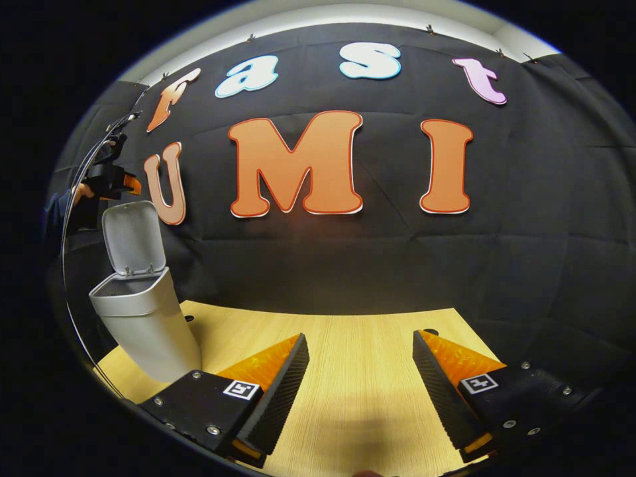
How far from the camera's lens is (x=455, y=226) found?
50.9cm

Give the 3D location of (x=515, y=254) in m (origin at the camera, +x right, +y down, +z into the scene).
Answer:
(0.676, 0.059, 0.492)

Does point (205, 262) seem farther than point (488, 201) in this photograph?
Yes

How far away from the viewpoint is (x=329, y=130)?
0.473 m

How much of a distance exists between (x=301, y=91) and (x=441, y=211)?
556mm

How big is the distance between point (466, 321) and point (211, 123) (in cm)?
119.0

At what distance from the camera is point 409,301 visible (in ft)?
1.984

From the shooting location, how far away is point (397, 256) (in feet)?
1.829

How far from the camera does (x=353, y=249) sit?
56.6 centimetres

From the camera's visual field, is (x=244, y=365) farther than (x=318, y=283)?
No

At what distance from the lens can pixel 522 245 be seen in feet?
1.564

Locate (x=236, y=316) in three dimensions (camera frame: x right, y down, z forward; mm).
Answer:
(-292, 299, 655)

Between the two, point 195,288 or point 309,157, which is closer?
point 309,157

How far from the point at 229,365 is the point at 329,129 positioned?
0.721 m

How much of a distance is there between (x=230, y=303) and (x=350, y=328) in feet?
1.431

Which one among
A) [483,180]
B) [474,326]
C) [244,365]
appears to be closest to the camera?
[244,365]

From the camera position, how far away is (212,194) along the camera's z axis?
567 mm

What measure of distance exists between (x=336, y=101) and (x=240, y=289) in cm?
70.7

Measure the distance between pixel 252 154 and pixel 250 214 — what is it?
0.185 metres

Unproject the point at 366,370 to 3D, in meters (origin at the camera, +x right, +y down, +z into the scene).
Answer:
(0.099, 0.352, 0.397)

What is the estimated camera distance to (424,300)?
0.597 m

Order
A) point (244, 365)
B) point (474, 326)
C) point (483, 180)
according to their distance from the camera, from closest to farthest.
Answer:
point (244, 365)
point (483, 180)
point (474, 326)

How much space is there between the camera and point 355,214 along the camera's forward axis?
53.4 cm
